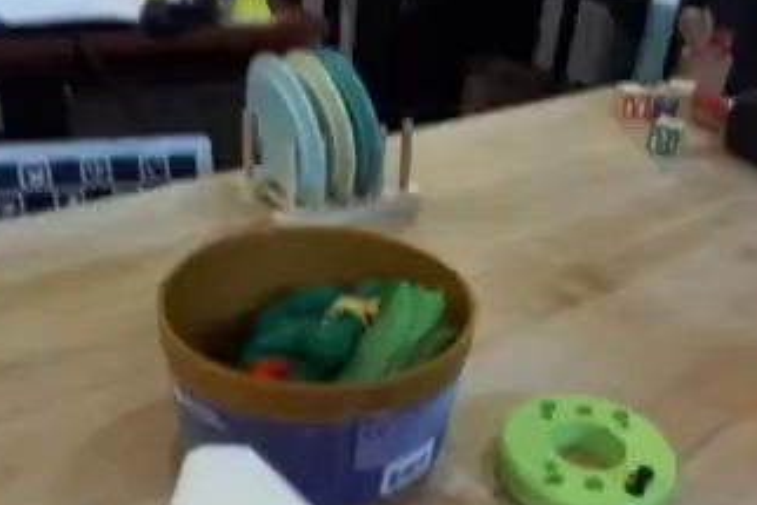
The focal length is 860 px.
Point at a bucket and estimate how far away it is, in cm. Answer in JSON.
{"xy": [349, 438], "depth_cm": 31.8}
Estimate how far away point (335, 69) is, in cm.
61.5
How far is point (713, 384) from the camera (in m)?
0.517
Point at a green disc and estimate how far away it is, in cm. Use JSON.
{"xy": [584, 452], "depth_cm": 44.1}
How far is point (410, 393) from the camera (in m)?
0.328
